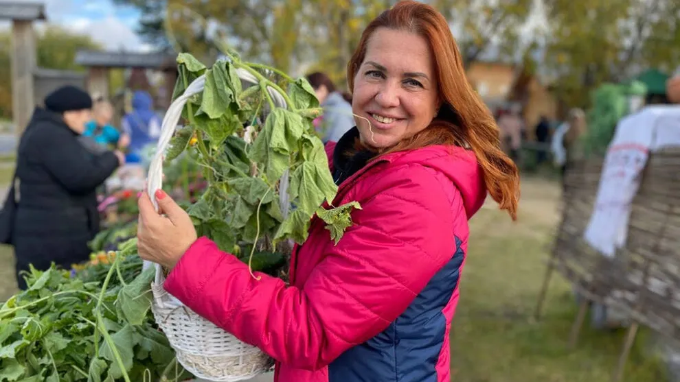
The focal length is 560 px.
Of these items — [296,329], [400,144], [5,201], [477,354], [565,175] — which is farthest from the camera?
[565,175]

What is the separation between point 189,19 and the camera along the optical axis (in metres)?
13.1

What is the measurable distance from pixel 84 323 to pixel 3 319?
215 millimetres

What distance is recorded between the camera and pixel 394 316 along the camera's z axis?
1233 millimetres

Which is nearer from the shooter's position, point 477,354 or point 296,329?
point 296,329

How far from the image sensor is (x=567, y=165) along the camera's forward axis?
9.59m

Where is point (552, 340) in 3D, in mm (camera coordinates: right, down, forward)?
(1793, 1263, 4719)

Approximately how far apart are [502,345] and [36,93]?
9.62 m

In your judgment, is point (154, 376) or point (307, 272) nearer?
point (307, 272)

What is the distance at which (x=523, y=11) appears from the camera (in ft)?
35.5

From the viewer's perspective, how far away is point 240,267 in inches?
48.8

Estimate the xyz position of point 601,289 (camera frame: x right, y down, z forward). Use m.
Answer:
(2.02, 0.76, 4.33)

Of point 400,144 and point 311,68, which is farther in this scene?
point 311,68

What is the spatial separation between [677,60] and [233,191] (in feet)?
59.7

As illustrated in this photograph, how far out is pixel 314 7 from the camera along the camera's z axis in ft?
25.8

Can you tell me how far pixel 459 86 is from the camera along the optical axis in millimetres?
1399

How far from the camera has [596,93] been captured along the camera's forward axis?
5.73 m

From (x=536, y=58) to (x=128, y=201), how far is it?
17.4m

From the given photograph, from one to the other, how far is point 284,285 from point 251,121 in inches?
20.1

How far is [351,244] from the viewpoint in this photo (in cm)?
121

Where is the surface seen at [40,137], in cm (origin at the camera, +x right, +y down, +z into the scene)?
(-181, -32, 337)

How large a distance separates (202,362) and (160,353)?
26 centimetres

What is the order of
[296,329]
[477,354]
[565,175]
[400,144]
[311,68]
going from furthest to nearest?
1. [311,68]
2. [565,175]
3. [477,354]
4. [400,144]
5. [296,329]
